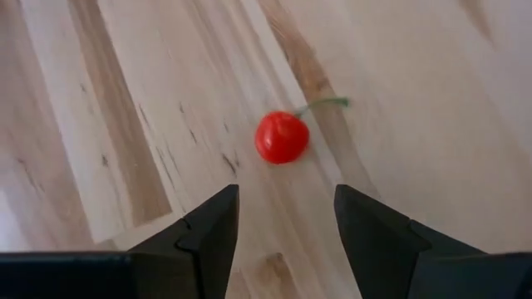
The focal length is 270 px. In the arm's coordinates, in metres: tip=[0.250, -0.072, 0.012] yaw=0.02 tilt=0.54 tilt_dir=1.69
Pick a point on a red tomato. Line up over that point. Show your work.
Red tomato: pixel (281, 135)
Spot straight below the gripper: (291, 199)
Offset right in the picture: about -0.004 m
Offset up in the picture: about 0.029 m
Picture right, in the arm's axes = (cos(yaw), sin(yaw)) = (cos(0.02), sin(0.02)) = (1.000, 0.020)
Picture up, in the arm's axes = (-sin(yaw), cos(yaw)) = (-0.020, 1.000)
Move = offset right * picture right + offset up * picture up = -0.004 * (1.000, 0.020) + 0.029 * (-0.020, 1.000) = (-0.005, 0.029) m
Goal = tip + move = (0.250, -0.072) + (-0.005, 0.029) = (0.245, -0.043) m
Length of the move = sqrt((-0.005)^2 + 0.029^2) = 0.029 m
Lined up to begin with (within 0.02 m)? 0.029 >= 0.02, so no
